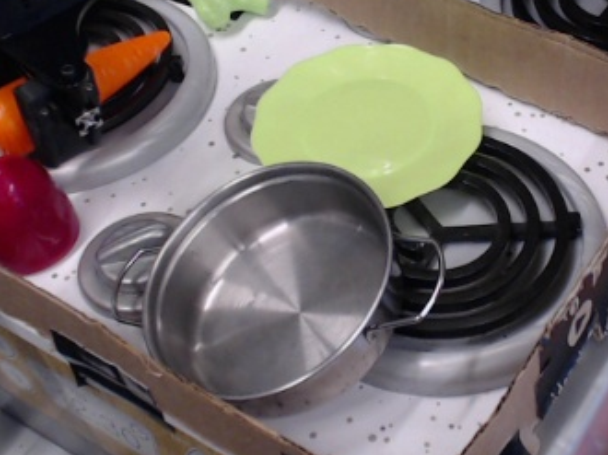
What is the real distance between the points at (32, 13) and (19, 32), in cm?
0.9
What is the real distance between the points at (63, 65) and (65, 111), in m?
0.02
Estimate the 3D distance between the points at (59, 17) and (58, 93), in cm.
3.7
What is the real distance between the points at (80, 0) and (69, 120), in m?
0.05
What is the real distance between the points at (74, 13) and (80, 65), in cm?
2.8
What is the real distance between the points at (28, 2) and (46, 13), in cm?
1.1
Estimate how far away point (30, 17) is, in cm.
42.9
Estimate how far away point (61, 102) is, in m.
0.43
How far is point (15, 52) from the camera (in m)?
0.42
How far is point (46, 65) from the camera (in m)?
0.42
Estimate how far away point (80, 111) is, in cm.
42.9
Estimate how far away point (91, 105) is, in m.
0.43
